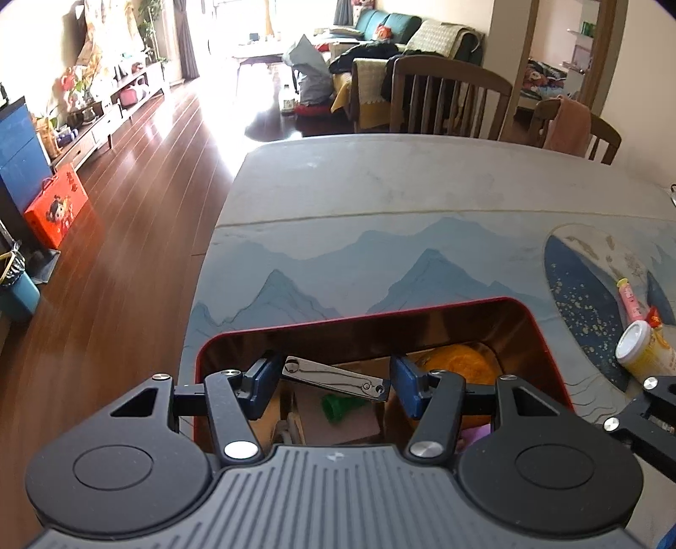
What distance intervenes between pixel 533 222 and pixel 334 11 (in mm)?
4699

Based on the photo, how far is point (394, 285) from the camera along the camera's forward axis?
25.1 centimetres

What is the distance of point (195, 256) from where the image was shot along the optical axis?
1300mm

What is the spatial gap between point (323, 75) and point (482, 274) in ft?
7.231

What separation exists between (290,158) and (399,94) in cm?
79.9

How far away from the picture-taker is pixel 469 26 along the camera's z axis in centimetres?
146.5

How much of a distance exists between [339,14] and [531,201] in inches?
181.98

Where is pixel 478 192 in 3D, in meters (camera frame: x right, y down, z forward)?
(0.173, -0.108, 0.343)

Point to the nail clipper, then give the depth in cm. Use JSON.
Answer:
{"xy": [336, 377], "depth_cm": 14.7}

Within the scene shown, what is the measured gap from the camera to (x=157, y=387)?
0.085 meters

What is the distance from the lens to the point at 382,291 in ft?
0.810

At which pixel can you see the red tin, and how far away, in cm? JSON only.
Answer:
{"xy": [423, 315], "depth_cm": 16.2}

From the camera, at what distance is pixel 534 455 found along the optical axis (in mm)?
50

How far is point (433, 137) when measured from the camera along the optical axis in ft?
1.417

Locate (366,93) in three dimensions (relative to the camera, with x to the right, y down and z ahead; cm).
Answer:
(18.5, -106.9, 156.6)

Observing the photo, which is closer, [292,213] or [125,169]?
[292,213]

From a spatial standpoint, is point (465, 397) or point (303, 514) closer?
point (303, 514)

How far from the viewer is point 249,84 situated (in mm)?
2754

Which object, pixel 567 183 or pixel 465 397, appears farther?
pixel 567 183
